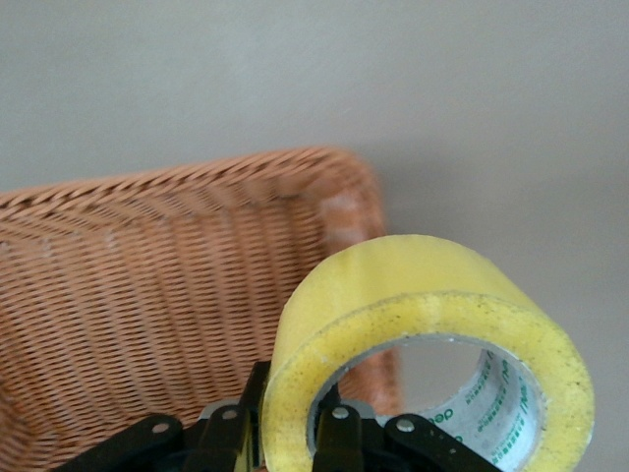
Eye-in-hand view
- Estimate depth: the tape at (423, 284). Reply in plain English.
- Somewhere near 11 cm.
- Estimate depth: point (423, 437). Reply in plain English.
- Somewhere near 10 cm.
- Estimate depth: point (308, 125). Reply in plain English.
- Somewhere near 27 cm.
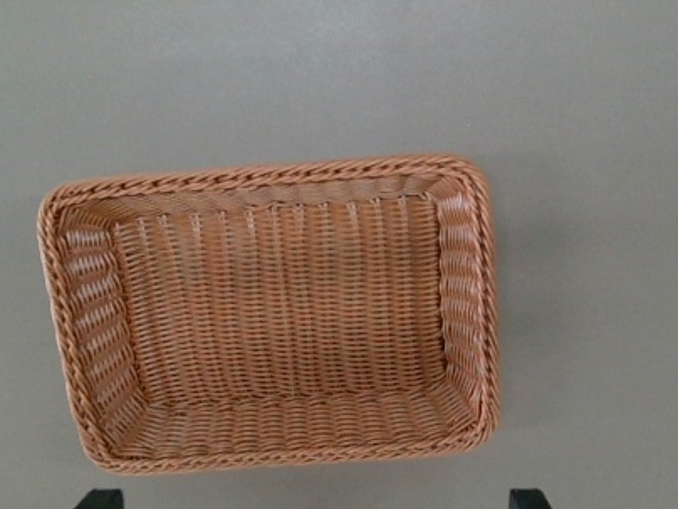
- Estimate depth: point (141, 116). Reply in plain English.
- Somewhere near 54 cm.
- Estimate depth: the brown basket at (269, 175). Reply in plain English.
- Somewhere near 49 cm.
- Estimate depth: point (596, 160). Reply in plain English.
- Somewhere near 53 cm.
